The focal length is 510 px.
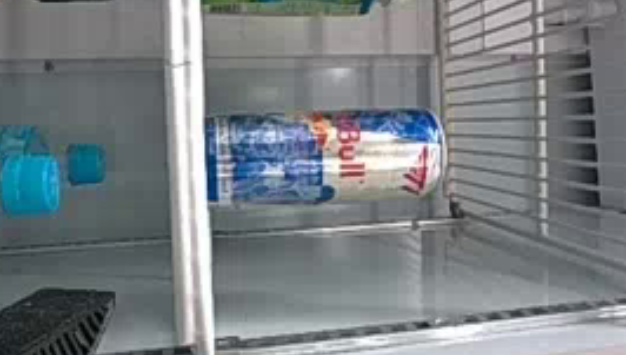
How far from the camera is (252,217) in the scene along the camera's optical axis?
1.863ft

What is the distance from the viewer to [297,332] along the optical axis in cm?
28.0

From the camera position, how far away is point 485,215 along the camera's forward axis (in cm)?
56.7

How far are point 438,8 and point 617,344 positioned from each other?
16.35 inches

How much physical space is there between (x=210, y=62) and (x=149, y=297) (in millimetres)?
278

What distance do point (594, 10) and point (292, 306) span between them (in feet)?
1.620

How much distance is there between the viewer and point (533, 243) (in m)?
0.467

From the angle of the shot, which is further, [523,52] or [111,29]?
[523,52]

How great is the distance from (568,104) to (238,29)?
40.9 centimetres

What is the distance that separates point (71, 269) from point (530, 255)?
1.260ft

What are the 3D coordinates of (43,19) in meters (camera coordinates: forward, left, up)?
(0.500, 0.274, 0.160)

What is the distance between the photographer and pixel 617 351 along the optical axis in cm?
25.5

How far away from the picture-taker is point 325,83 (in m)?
0.579

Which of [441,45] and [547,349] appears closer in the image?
[547,349]

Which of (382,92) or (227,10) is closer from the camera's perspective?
(227,10)

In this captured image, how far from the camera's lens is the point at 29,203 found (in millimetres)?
256

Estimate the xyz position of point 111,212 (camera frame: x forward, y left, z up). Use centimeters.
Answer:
(53.6, 21.2, -3.7)

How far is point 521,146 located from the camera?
600mm

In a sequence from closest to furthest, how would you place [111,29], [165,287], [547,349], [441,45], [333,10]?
1. [547,349]
2. [165,287]
3. [333,10]
4. [111,29]
5. [441,45]

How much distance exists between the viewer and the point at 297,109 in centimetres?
57.6

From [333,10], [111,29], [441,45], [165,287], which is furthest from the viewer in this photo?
[441,45]

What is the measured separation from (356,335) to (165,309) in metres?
0.132

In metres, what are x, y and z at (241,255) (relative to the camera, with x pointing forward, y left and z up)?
(0.468, 0.065, -0.070)
